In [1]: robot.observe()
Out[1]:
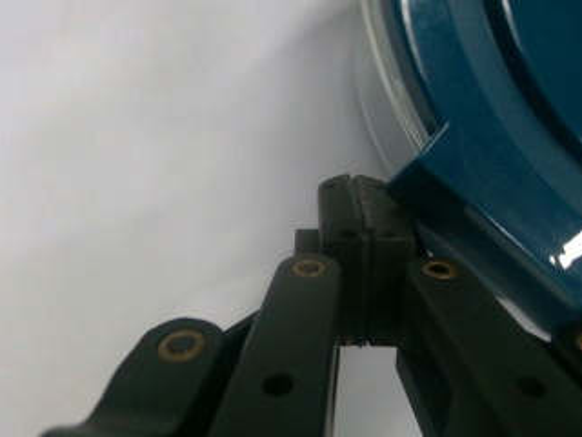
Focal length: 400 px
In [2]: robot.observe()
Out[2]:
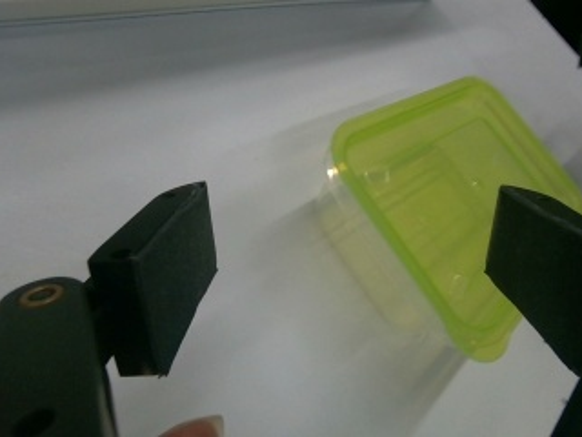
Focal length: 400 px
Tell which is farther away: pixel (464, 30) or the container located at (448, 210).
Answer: Pixel (464, 30)
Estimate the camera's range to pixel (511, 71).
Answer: 14.7 in
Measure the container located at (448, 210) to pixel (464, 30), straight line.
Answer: 9.2 in
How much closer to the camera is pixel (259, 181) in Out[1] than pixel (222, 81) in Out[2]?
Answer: 3.6 in
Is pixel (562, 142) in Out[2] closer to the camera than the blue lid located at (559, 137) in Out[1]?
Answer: No
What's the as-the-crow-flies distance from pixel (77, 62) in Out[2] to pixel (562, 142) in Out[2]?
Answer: 15.4 in
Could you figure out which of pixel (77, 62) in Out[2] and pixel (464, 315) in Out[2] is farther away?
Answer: Pixel (77, 62) in Out[2]
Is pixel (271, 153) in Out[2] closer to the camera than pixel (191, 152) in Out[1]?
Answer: No
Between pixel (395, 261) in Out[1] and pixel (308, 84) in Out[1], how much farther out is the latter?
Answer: 2.0 in
